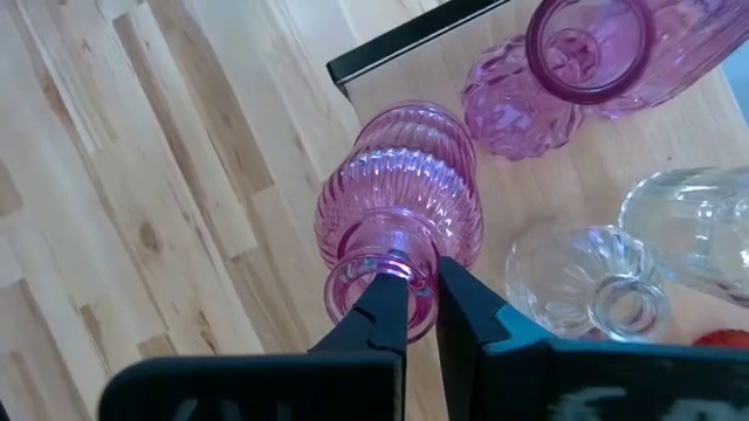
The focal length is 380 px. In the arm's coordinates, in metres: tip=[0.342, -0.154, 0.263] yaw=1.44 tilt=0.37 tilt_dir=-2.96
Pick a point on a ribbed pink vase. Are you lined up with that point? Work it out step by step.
Ribbed pink vase: at (399, 205)
Going straight down, the gripper lands at: (425, 226)
Offset right in the image ~ -0.006 m
Offset up in the image ~ 0.020 m
Image right, in the arm's axes = (cos(yaw), sin(yaw)) = (cos(1.44), sin(1.44)) = (0.130, 0.991)
Image up, in the arm's axes = (-sin(yaw), cos(yaw)) = (-0.991, 0.130)
Move = offset right * image right + offset up * image up = -0.006 * (0.130, 0.991) + 0.020 * (-0.991, 0.130) = (-0.021, -0.003) m
Target = tip + move = (0.342, -0.154) + (-0.021, -0.003) = (0.321, -0.157) m
Distance to move = sqrt((-0.021)**2 + (-0.003)**2) = 0.021 m
Lined up (within 0.02 m)? 0.021 >= 0.02, so no
